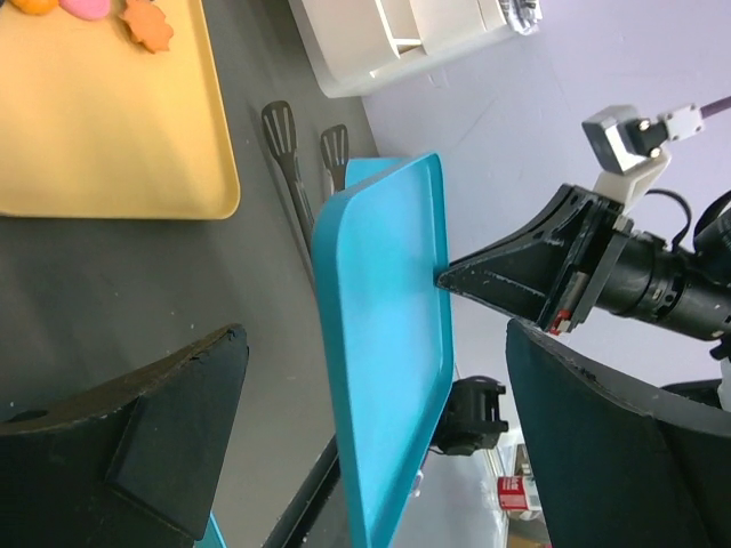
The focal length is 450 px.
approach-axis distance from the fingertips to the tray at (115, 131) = 19.8 cm.
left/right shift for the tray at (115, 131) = Left: 18.5 cm.
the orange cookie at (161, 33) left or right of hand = Left.
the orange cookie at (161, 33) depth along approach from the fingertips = 29.2 cm.
